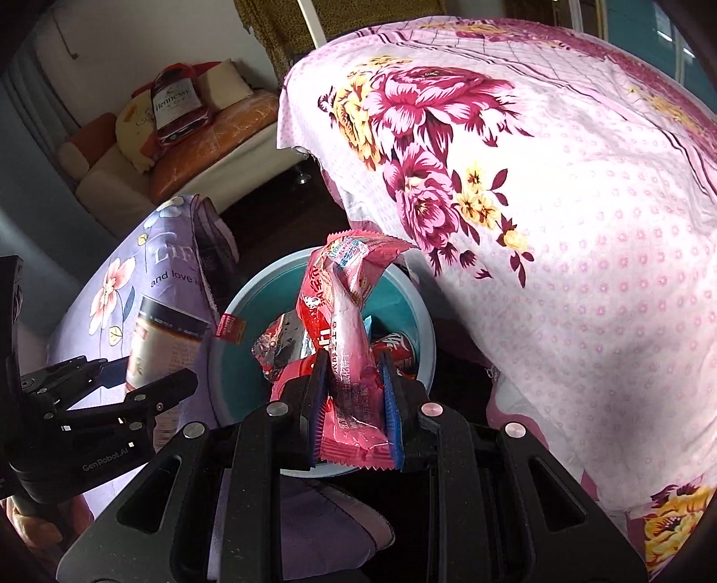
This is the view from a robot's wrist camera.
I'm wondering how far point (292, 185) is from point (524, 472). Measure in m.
about 1.329 metres
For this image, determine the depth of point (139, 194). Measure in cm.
about 77.0 centimetres
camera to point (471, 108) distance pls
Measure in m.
about 0.173 metres
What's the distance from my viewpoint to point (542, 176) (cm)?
about 13.5 centimetres
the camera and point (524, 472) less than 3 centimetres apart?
no
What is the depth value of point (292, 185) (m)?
about 1.217 metres
